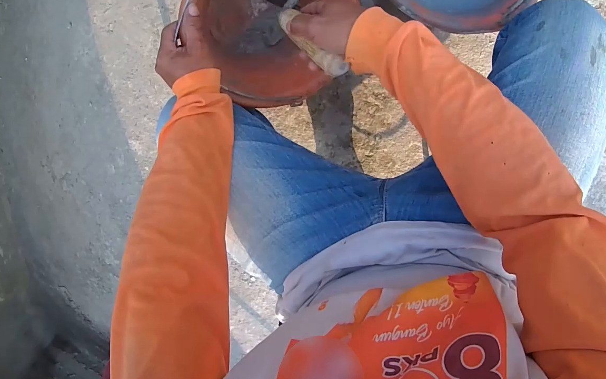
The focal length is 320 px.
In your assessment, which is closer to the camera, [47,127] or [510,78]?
[510,78]

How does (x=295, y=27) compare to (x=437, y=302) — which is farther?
(x=295, y=27)

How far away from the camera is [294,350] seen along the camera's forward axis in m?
0.22

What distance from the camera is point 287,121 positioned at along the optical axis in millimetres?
624

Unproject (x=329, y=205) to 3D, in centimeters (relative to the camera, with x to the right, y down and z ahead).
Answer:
(3.1, 1.9, 37.4)

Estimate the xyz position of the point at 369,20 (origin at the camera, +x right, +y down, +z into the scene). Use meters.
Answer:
(0.056, -0.145, 0.246)

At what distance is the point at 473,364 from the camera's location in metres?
0.15

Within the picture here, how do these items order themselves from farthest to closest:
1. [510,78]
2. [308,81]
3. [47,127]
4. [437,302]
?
[47,127] > [308,81] > [510,78] > [437,302]

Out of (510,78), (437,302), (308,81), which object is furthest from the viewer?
(308,81)

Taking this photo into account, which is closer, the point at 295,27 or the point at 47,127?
the point at 295,27

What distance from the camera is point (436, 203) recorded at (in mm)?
317

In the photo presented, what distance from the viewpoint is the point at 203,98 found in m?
0.34

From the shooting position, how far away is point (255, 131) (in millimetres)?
403

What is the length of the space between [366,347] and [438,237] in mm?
139

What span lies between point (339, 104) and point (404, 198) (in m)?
0.30

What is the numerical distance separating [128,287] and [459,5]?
21.40 inches

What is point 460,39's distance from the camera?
1.574 ft

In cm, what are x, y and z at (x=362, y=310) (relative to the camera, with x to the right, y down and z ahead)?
(4.8, 10.1, 25.2)

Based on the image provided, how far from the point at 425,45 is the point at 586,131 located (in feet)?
0.60

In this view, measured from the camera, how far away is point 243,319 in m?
0.93

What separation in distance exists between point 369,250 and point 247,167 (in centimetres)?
17.3

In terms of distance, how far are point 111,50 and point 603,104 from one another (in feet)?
3.03

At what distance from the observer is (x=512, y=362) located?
14.7cm
